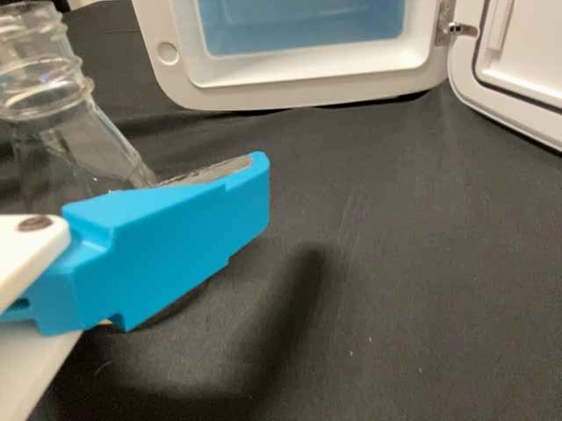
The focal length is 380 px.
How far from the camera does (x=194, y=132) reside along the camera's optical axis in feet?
1.11

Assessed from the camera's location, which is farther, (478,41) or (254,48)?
(254,48)

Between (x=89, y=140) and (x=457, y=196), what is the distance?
20.2 centimetres

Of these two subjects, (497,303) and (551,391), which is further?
(497,303)

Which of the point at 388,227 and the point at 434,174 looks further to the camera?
the point at 434,174

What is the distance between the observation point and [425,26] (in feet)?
1.07

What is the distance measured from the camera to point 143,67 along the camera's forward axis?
0.50 meters

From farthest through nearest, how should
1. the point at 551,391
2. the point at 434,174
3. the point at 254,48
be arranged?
the point at 254,48 → the point at 434,174 → the point at 551,391

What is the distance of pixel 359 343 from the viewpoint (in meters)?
0.17

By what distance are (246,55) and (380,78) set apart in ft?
0.47

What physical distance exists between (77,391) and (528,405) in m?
0.18

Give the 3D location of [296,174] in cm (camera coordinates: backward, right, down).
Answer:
(-27.2, 1.3, -2.6)

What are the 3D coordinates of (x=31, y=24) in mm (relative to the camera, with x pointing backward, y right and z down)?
(-134, -86, -65)

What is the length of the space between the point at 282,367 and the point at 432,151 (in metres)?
0.19

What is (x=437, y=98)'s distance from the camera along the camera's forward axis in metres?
0.33

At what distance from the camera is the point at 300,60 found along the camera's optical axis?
1.219 feet

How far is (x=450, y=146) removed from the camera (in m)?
0.27

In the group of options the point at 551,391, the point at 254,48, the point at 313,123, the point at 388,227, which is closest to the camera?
the point at 551,391

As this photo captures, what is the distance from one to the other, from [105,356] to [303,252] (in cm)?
10.9

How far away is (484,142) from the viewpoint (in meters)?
0.27

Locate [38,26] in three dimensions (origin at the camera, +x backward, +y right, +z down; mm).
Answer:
(-136, -84, -65)

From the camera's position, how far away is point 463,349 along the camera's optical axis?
16.0cm

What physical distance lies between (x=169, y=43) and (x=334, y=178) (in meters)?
0.18
